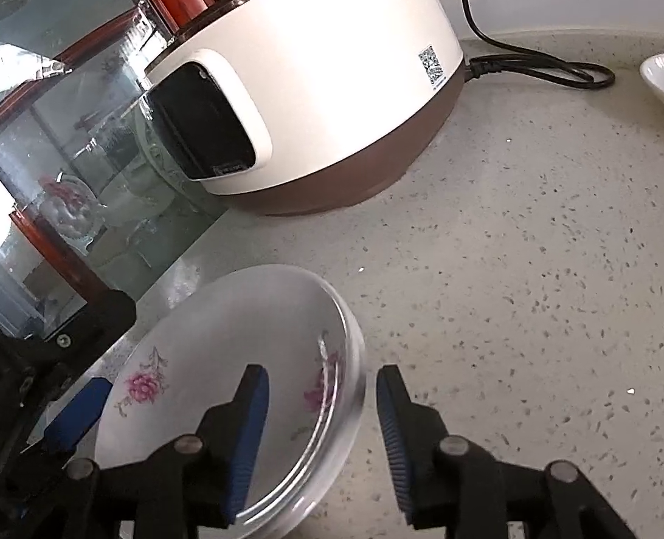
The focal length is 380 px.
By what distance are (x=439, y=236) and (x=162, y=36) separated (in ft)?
1.497

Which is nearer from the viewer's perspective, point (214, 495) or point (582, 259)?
point (214, 495)

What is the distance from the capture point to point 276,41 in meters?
0.183

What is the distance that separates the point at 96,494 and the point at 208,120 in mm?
220

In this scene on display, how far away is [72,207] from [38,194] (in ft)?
0.171

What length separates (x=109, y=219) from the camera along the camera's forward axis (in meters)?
0.438

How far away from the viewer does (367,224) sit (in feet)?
0.814

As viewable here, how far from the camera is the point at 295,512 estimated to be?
0.357ft

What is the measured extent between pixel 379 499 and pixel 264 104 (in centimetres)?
21.1

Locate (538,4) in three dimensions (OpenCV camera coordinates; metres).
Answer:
(0.209, -0.270, 0.264)

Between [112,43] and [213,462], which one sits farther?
[112,43]

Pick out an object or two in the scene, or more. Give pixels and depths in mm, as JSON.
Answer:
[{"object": "speckled stone desk", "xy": [590, 327], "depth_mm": 129}]

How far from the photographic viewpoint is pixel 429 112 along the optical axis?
0.241 m

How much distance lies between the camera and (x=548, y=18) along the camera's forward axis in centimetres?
26.8

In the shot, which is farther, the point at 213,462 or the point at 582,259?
the point at 582,259

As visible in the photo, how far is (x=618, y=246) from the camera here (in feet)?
0.474

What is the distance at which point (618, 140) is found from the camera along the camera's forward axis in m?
0.187

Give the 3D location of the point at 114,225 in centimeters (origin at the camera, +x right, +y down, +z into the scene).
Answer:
(-29.4, -6.2, 44.5)
